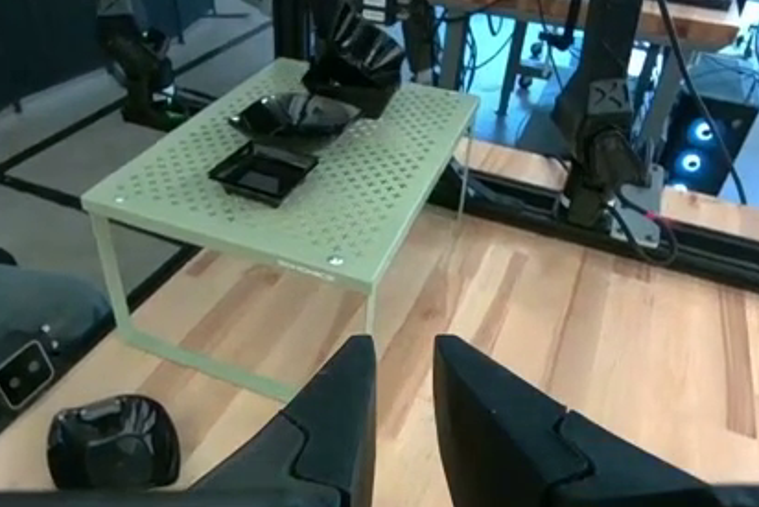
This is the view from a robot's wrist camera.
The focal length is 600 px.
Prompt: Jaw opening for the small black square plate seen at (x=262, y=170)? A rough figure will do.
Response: 6 centimetres

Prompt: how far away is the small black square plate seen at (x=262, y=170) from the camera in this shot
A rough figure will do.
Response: 45 centimetres

